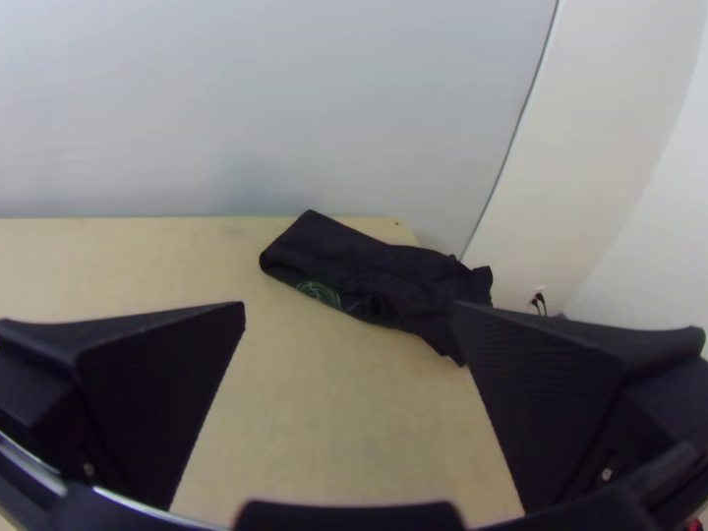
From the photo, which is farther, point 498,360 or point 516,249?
point 516,249

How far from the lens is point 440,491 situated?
0.959ft

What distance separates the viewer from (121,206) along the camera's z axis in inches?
20.45

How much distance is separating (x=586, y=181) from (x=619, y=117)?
234mm

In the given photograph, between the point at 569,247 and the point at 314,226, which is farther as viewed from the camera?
the point at 569,247

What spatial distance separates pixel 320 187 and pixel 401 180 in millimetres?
170

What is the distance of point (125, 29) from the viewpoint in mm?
322

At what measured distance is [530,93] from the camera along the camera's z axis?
589mm

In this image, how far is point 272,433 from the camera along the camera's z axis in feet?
1.03

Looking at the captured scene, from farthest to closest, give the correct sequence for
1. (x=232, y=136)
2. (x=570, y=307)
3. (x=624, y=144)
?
(x=570, y=307) > (x=624, y=144) > (x=232, y=136)

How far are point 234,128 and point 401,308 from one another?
0.39 m

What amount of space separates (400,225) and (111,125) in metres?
0.55

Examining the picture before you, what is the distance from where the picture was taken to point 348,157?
0.60m

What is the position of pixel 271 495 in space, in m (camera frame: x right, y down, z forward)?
(-0.077, 0.226, 0.266)

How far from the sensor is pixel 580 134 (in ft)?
2.28

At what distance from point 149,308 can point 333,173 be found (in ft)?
1.31

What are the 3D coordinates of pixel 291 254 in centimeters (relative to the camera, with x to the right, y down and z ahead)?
(-8.4, -1.5, 45.2)

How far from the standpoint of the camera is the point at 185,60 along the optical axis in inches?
15.48

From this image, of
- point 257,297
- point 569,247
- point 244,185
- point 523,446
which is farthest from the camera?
point 569,247

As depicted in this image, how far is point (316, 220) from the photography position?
0.53m

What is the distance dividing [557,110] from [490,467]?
2.425 feet

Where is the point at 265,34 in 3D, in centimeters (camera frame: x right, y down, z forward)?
(-13.2, -33.8, 40.3)
